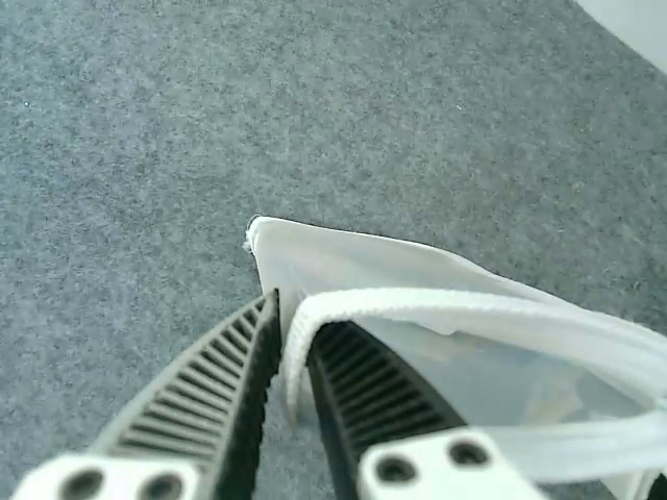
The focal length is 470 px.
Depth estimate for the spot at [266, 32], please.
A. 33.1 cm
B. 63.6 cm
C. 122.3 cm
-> A. 33.1 cm
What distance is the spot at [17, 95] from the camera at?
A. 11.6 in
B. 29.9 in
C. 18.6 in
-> A. 11.6 in
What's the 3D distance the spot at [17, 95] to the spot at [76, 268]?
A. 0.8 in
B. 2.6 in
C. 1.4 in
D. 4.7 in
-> D. 4.7 in
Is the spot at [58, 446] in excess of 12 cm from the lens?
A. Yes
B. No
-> A. Yes
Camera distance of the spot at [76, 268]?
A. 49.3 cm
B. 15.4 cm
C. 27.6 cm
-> C. 27.6 cm
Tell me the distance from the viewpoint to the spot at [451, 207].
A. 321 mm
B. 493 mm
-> A. 321 mm
